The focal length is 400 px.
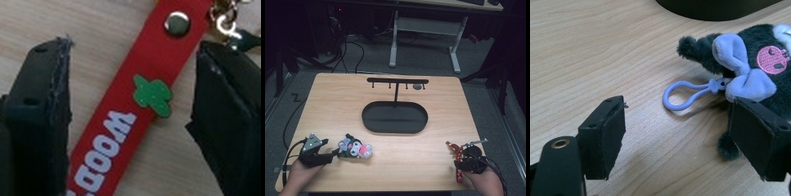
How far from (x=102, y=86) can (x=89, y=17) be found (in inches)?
0.88

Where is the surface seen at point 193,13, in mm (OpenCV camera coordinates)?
(19, -26, 122)

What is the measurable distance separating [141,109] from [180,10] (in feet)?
0.106

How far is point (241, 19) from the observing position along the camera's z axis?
13.1 centimetres

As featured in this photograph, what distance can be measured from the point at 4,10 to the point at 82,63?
0.100 ft

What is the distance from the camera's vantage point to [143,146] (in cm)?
13.1

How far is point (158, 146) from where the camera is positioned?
0.132 m

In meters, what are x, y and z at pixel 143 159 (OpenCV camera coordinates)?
(0.004, 0.019, 0.132)

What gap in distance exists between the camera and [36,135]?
7.3 centimetres

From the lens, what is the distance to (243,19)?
131mm

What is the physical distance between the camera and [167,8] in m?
0.121

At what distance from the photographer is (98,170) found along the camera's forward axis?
121 millimetres

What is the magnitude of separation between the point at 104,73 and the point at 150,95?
1.7 centimetres

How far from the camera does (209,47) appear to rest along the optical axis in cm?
9.7

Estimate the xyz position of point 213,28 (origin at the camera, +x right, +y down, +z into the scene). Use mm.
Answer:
(26, -22, 127)

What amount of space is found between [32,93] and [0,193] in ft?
0.076

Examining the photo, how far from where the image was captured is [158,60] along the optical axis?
0.403 ft
